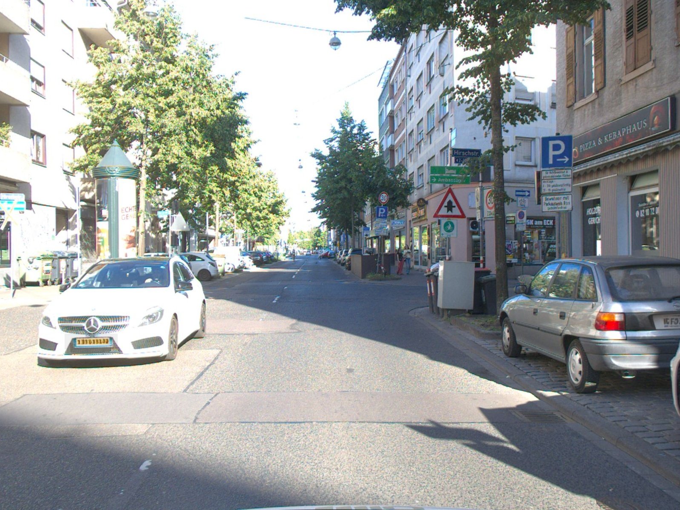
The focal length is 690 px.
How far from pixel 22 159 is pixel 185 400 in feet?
75.8

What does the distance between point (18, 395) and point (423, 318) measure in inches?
399

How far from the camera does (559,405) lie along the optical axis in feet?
24.0

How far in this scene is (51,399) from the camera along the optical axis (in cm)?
725

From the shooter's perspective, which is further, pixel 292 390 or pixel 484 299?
pixel 484 299

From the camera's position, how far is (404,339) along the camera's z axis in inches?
480

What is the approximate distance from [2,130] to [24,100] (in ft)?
4.64

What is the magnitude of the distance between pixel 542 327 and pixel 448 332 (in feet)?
15.7

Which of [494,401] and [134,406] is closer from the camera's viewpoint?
[134,406]

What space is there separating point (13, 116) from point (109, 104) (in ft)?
12.7

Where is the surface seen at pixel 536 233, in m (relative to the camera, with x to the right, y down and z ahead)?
(9.80, -1.02, 34.22)

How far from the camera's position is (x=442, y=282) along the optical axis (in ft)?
51.3

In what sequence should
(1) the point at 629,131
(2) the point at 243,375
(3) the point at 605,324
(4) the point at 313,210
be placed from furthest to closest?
1. (4) the point at 313,210
2. (1) the point at 629,131
3. (2) the point at 243,375
4. (3) the point at 605,324

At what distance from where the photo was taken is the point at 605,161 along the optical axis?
16149 millimetres

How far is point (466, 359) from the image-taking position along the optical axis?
33.1 ft

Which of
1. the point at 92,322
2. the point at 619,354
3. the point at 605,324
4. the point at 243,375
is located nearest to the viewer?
the point at 619,354

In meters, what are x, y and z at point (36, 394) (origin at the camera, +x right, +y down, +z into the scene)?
(-3.28, 1.44, 7.39)

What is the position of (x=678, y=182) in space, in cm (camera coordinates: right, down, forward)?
(653, -134, 1329)

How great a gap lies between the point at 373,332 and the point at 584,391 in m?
6.13

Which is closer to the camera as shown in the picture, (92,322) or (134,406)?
(134,406)

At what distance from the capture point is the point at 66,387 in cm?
784

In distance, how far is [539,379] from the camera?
27.7ft

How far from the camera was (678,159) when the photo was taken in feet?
43.8
